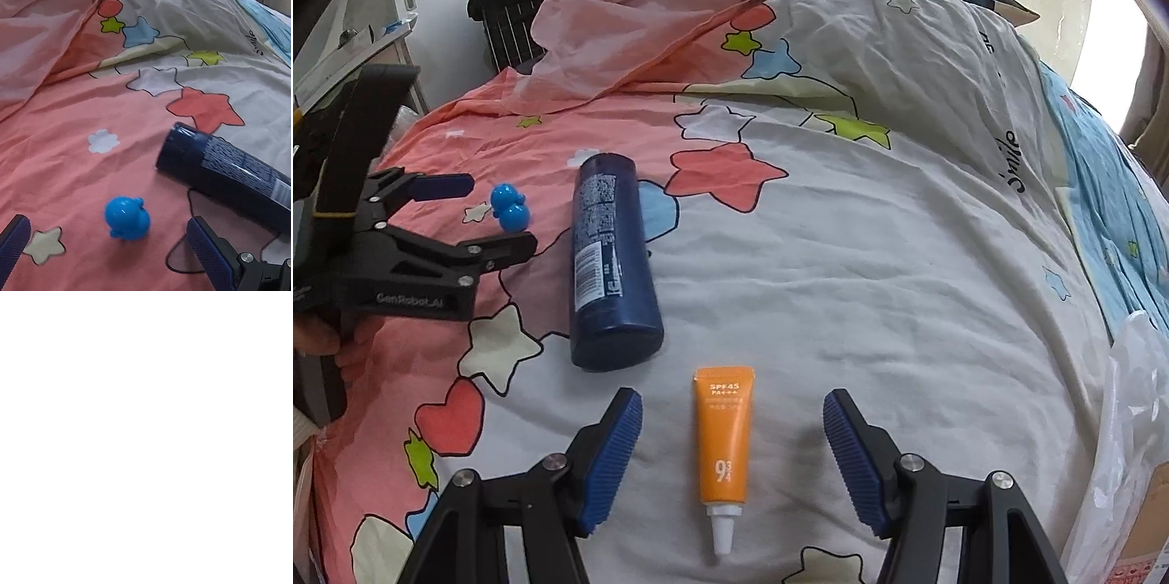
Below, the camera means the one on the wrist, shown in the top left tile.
Query: Please report how much more distance separates the camera from the crumpled pink sheet located at (17, 43) than from the small blue toy located at (127, 222).
Result: 8.6 cm
Query: What's the distance between the crumpled pink sheet located at (17, 43) and the small blue toy located at (127, 222)?
Result: 25.1 cm
Query: What is the distance between the camera and the surface at (122, 96)?
Result: 20.7 cm
Query: What's farther from the viewpoint: the surface at (48, 224) or the surface at (21, 34)?
Result: the surface at (21, 34)
Query: What's the range from the camera to the surface at (141, 54)?
Result: 25.9 cm
Query: What is the depth value of the surface at (82, 99)?
Result: 20.4 cm
